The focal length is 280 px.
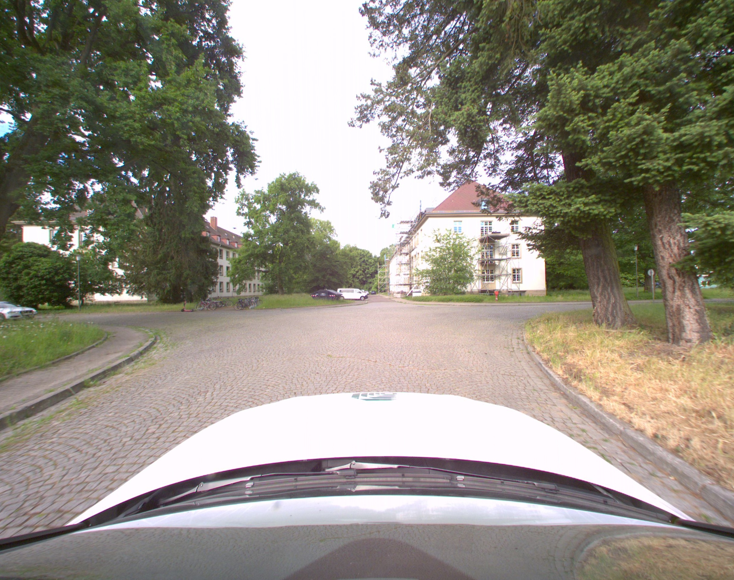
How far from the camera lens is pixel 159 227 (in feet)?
97.7

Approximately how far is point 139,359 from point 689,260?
1177 centimetres

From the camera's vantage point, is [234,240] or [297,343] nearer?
[297,343]

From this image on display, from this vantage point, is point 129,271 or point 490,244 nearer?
point 129,271

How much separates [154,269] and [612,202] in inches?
1436

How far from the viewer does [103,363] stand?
6308mm

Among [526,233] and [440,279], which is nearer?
[526,233]

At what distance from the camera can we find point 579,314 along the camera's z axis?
1004 cm

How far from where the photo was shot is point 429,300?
32282 mm

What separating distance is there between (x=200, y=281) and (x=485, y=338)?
32.4 metres

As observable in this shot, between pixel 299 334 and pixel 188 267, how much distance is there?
27468mm

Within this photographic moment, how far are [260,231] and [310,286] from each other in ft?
62.5

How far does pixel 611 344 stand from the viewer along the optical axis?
5435 mm

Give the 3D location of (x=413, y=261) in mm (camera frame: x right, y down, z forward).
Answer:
(9049, -5463, 54233)

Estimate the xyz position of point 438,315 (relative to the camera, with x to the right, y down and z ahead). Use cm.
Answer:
(412, 145, 1600)

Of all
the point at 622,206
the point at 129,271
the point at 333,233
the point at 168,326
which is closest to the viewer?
the point at 622,206

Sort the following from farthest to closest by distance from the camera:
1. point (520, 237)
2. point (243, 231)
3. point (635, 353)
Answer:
point (243, 231) > point (520, 237) > point (635, 353)

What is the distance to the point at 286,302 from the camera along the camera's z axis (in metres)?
28.5

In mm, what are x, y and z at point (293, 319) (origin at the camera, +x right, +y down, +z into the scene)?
(-4033, 1597, 15411)

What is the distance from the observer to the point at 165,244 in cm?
2974

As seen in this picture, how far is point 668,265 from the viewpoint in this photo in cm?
503

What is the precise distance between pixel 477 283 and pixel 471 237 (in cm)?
662

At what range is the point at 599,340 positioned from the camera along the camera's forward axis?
5477 mm
